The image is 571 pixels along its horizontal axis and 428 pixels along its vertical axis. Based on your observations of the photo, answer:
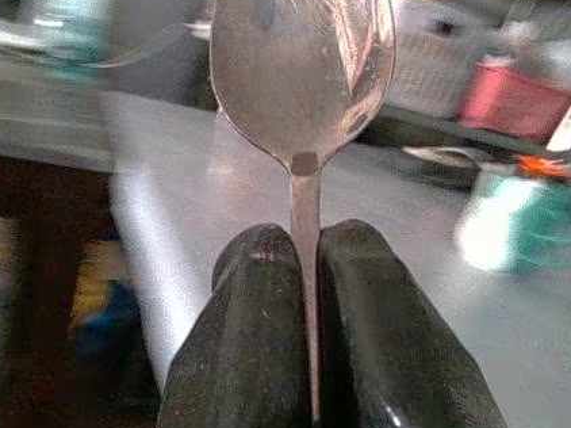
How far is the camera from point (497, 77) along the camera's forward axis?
40.96 inches

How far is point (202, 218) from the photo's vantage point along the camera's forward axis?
459 millimetres

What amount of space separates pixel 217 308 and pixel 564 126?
50.23 inches

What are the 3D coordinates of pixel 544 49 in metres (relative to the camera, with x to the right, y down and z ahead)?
(0.547, -0.349, 1.193)

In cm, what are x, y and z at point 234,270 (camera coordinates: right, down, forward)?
(-0.7, 0.8, 7.8)

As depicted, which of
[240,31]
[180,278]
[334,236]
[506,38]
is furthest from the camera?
[506,38]

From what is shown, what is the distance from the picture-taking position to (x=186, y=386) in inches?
2.42

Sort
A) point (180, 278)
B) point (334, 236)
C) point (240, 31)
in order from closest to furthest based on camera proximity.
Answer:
1. point (334, 236)
2. point (240, 31)
3. point (180, 278)

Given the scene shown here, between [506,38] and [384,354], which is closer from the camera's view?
[384,354]

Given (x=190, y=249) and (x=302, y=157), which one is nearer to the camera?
(x=302, y=157)

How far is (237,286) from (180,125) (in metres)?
0.719

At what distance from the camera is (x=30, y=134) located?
0.529m

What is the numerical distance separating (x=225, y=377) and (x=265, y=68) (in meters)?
0.077

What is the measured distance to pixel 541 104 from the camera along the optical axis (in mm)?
1118

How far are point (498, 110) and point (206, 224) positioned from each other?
32.47 inches

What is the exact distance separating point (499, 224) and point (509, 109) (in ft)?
2.087

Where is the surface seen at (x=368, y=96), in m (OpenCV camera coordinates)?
(0.018, -0.025, 0.119)

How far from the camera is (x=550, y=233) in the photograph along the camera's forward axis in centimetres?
53.7

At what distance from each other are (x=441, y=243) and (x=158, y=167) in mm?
311

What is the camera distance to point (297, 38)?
11.8 cm

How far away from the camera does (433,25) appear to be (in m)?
0.954

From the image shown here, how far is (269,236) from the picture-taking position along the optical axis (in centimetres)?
8.7

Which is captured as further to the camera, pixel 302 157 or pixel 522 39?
pixel 522 39
